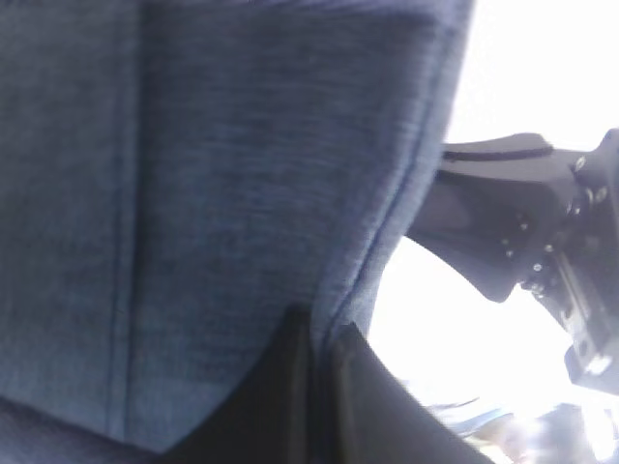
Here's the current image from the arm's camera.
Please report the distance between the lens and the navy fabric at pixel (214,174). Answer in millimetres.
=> 118 mm.
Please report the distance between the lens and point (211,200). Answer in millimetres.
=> 119 mm.
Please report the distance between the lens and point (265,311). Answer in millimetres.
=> 122 mm.
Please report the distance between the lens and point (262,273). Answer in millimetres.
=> 121 mm.
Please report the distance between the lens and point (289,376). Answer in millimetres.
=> 84 mm.
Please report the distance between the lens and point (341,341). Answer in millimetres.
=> 97 mm.
